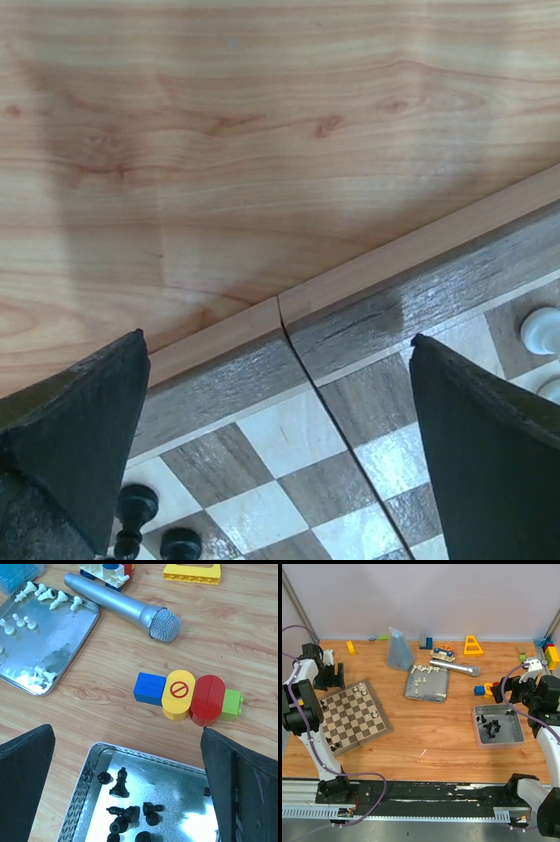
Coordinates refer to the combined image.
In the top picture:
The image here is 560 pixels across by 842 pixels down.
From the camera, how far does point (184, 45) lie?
0.142m

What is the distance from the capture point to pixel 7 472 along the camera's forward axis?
2.86 inches

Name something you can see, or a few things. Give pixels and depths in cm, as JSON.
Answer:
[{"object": "table", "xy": [246, 70], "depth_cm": 14.6}, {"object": "board", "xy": [503, 251], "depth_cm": 15.0}]

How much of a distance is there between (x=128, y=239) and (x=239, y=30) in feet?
0.237

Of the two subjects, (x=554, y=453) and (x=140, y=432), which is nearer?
(x=554, y=453)

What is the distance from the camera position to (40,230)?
0.161 m

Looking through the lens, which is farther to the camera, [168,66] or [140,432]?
[140,432]

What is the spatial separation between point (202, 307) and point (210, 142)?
0.057 meters

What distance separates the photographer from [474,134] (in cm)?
16.0

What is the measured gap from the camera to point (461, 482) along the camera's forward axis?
0.106 metres

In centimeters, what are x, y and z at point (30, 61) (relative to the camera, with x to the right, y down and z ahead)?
(-7.0, -6.1, 14.0)

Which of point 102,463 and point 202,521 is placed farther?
point 202,521

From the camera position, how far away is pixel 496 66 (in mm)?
152

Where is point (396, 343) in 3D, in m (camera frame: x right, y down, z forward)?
(0.037, 0.020, 0.160)

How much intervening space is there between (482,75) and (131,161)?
0.110 metres

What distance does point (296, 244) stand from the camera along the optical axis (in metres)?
0.171

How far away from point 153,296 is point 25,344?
0.163ft

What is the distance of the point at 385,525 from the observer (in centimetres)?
19.6
